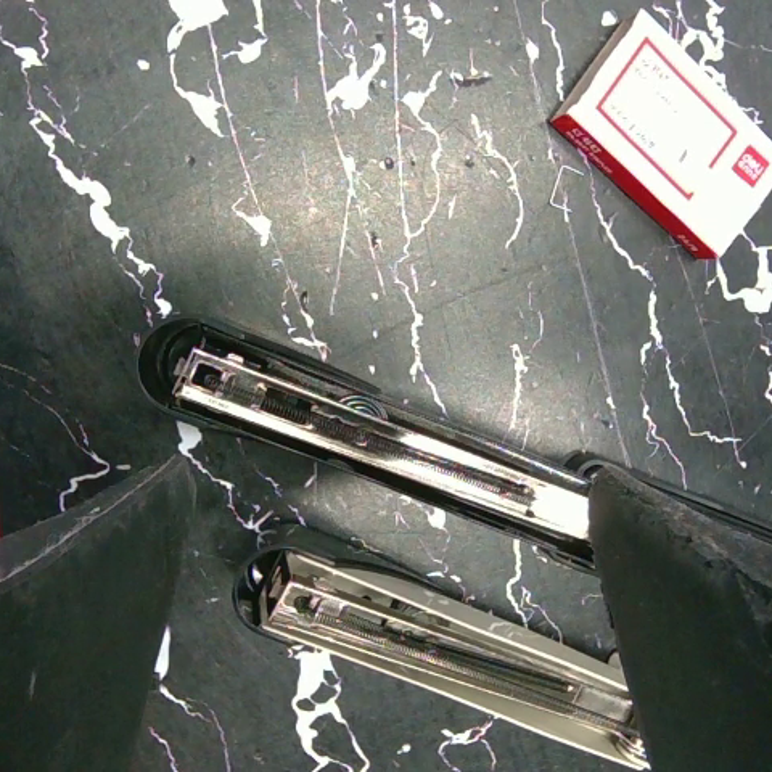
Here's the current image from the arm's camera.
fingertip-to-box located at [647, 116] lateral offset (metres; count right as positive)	0.077
